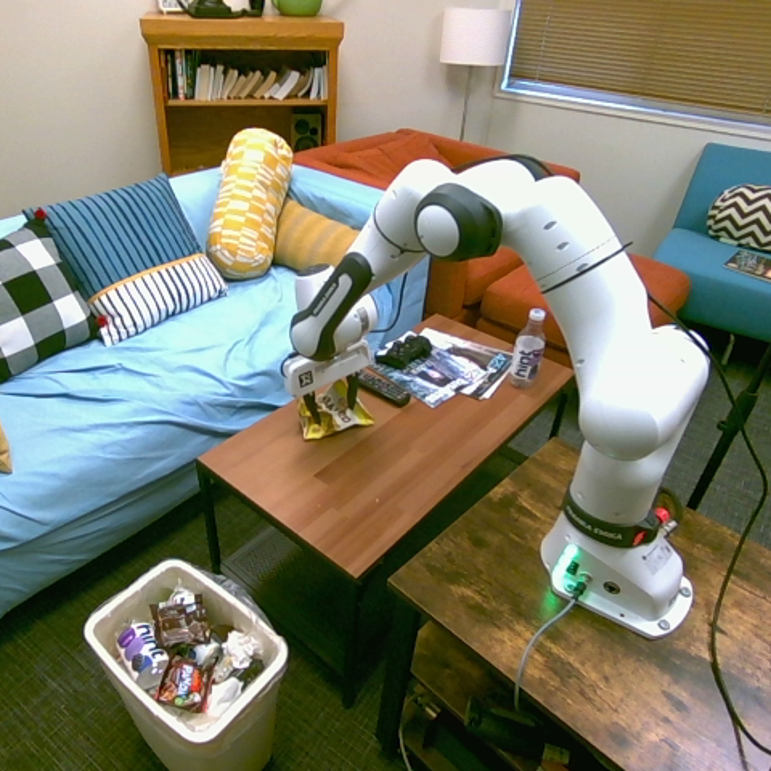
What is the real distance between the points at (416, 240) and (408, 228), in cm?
2.3
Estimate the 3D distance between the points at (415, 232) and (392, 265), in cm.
7.3
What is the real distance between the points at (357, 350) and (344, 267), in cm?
35.2
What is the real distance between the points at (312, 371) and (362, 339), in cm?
12.5
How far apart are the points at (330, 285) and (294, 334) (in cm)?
13.6
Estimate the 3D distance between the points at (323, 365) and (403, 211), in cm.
45.8
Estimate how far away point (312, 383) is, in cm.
132.3
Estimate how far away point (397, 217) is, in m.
0.946
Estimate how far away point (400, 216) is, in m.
0.941
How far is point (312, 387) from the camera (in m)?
1.328
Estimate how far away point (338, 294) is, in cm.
105.1
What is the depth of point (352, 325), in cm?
115.8
